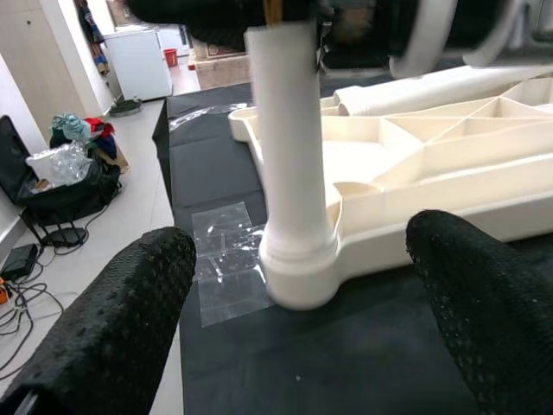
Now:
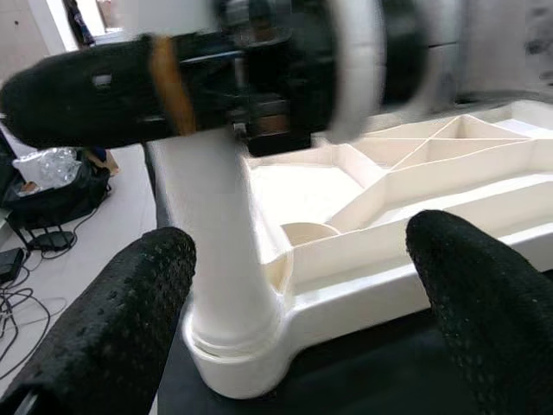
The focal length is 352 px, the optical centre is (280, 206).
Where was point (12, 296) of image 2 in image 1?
[27, 290]
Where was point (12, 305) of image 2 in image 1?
[27, 300]
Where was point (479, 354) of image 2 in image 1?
on the gripper
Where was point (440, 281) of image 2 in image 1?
on the gripper
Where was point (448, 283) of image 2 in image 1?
on the gripper
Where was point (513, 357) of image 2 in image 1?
on the gripper
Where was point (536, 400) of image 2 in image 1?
on the gripper
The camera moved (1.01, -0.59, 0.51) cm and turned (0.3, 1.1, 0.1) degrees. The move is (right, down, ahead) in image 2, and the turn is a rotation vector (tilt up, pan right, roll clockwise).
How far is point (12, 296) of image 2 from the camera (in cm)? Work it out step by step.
In image 1: (27, 290)
Lens distortion: small
Corrected for the turn = (27, 290) rotated by (-0.3, -1.1, -0.1) degrees = (16, 294)
Disparity in x = 16 - 12 = 4 px, too small to triangulate
Depth ≈ 125.8 cm
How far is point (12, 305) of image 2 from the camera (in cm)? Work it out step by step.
In image 1: (27, 300)
Lens distortion: small
Corrected for the turn = (27, 300) rotated by (-0.3, -1.1, -0.1) degrees = (16, 304)
Disparity in x = 16 - 12 = 4 px, too small to triangulate
Depth ≈ 121.6 cm
